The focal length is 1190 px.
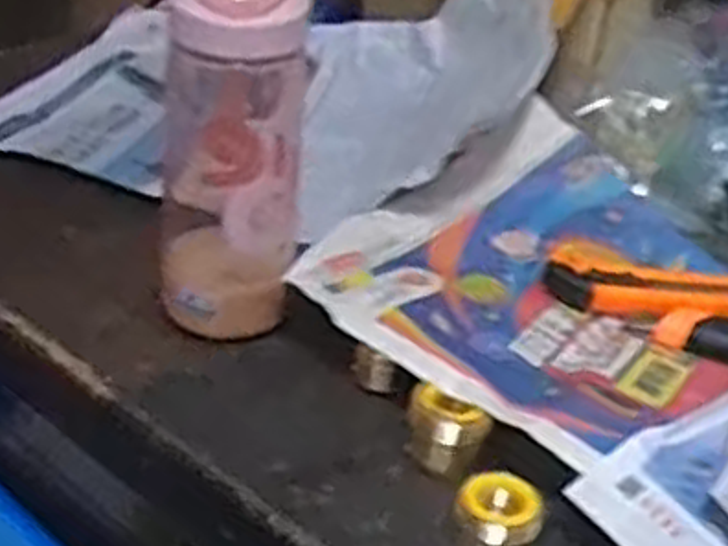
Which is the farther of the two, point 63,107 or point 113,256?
point 63,107

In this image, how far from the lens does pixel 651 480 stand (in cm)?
53.9

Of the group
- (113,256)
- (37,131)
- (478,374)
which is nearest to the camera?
(478,374)

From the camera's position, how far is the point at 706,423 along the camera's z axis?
1.846 ft

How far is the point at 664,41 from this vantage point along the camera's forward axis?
906mm

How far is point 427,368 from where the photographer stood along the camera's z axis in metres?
0.606

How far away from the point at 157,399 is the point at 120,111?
339mm

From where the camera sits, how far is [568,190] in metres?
0.770

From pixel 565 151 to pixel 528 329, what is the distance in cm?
16.3

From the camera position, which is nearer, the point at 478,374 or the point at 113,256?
the point at 478,374

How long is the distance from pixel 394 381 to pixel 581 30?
1.158 ft

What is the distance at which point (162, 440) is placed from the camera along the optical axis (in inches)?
23.27

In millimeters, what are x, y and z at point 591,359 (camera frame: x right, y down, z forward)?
(122, 47, 649)

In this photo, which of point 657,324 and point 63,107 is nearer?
point 657,324

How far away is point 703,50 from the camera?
0.885 m

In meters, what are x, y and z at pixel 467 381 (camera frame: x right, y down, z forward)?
(0.052, 0.055, 0.603)

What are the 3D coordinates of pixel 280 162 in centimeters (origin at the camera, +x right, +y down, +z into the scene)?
(-4.6, -6.0, 66.0)

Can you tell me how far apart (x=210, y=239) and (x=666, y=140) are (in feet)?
1.325

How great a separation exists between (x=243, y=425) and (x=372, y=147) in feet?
1.049

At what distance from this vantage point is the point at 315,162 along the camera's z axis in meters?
0.837

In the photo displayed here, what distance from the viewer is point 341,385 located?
0.635 m

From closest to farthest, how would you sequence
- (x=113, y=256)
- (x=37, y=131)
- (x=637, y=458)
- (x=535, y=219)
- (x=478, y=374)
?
(x=637, y=458)
(x=478, y=374)
(x=113, y=256)
(x=535, y=219)
(x=37, y=131)

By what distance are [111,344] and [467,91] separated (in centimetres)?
33.9
